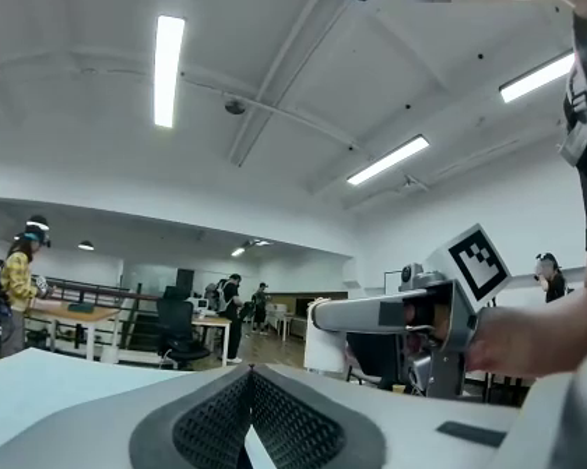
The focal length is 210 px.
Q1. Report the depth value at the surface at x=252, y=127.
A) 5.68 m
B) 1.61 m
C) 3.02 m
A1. C) 3.02 m

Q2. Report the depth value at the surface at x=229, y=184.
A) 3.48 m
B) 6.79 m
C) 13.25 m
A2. A) 3.48 m

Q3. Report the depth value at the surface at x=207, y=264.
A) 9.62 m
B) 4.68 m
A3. B) 4.68 m

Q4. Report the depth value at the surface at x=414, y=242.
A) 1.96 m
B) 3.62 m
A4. B) 3.62 m

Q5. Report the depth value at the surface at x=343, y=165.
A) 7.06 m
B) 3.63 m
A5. B) 3.63 m

